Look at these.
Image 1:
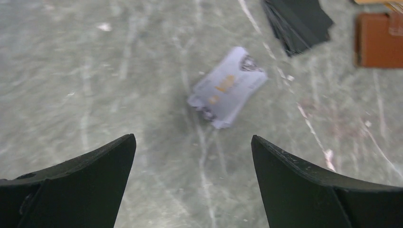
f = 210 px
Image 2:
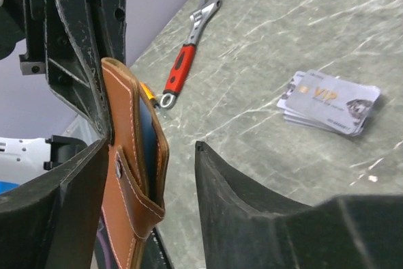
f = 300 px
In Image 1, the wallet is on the right.
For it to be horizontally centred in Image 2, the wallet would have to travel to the right.
